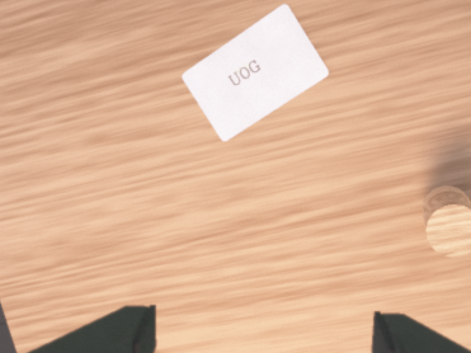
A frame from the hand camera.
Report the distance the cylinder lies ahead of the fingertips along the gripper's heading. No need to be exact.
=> 23 centimeters along the approach axis.
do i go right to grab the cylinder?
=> yep
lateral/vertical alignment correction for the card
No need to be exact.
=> Correction is 1 centimeter to the left and 4 centimeters up.
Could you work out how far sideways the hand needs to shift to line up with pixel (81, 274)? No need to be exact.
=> Best guess: 14 centimeters to the left.
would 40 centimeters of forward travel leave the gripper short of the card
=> nope
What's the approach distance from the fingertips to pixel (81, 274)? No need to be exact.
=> About 33 centimeters, forward only.
